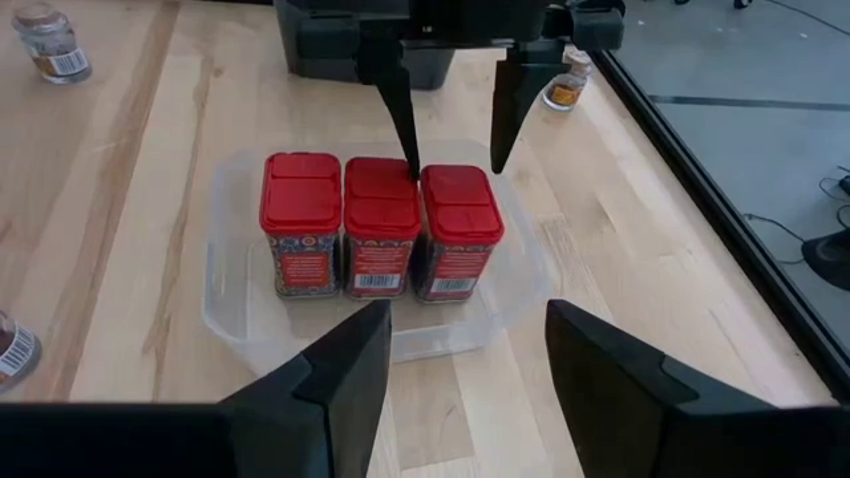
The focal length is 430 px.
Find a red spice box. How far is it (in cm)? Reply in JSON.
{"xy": [302, 183], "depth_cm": 26.5}
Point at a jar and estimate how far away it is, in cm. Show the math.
Pixel: (40, 21)
Opposite edges: (31, 55), (74, 31)
Size in the image = sqrt((74 - 31)**2 + (55 - 31)**2) = 49 px
True size ~ 4.1 cm
Depth = focal length * true size / size in the image = 430 * 4.1 / 49 = 36.0 cm
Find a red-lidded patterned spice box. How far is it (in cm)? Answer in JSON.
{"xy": [465, 230], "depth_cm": 26.3}
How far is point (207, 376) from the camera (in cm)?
27.1
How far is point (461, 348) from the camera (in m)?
0.31
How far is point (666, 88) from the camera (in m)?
2.25
